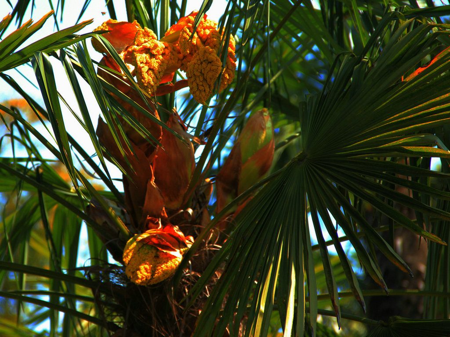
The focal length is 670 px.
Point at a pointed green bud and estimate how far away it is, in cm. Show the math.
Position in the image: (246, 159)
Edges: (219, 211), (268, 111)
Apparent span = sqrt((268 - 219)^2 + (211 - 111)^2) = 111 px
Actual span: about 29.4 cm
Depth = focal length * actual span / apparent span = 670 * 29.4 / 111 = 177.5 cm
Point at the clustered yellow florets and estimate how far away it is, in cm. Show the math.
Position in the image: (176, 54)
Edges: (92, 42), (234, 66)
Apparent span = sqrt((234 - 92)^2 + (66 - 42)^2) = 144 px
Actual span: about 32.2 cm
Depth = focal length * actual span / apparent span = 670 * 32.2 / 144 = 149.8 cm
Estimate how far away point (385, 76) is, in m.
1.433
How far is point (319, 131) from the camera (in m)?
1.512
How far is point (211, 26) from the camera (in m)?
1.528
